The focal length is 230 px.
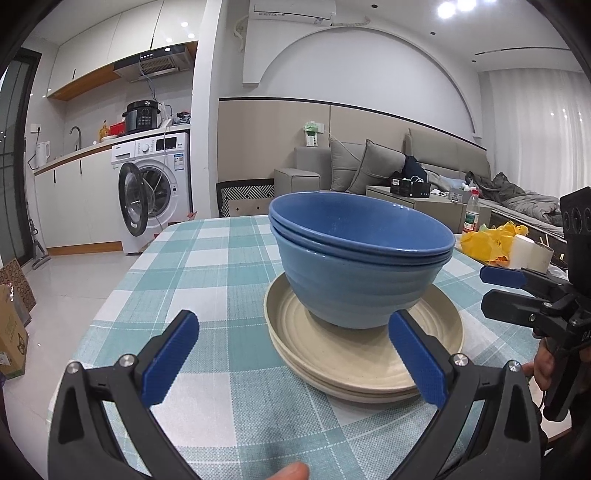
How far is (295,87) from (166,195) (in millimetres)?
1509

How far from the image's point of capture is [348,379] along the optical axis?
5.74 inches

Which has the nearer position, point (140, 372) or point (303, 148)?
point (140, 372)

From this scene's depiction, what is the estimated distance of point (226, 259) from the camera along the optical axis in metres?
0.391

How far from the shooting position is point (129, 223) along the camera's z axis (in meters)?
1.242

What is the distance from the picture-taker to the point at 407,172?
5.268 feet

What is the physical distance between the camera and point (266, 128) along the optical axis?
1.840m

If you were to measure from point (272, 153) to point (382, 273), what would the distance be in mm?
2009

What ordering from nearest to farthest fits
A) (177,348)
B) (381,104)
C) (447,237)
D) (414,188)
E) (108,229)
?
(177,348), (447,237), (414,188), (108,229), (381,104)

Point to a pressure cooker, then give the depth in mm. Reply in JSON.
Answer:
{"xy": [143, 117], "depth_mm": 1177}

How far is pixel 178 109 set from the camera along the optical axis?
1.608 meters

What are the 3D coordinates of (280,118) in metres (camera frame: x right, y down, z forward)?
(-0.125, -1.151, 1.828)

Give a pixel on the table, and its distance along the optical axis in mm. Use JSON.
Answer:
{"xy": [207, 258], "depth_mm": 389}

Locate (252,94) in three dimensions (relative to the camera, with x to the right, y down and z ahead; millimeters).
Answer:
(-384, -1386, 1720)

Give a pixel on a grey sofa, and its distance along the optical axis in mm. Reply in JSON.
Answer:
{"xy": [369, 166], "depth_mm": 1587}

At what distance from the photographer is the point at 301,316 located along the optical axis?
218 millimetres

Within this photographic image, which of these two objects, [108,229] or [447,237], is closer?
[447,237]

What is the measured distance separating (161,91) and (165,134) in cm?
86.2

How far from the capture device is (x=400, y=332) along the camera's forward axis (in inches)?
3.86

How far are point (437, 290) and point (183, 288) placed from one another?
1.092ft

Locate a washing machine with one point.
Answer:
(155, 192)
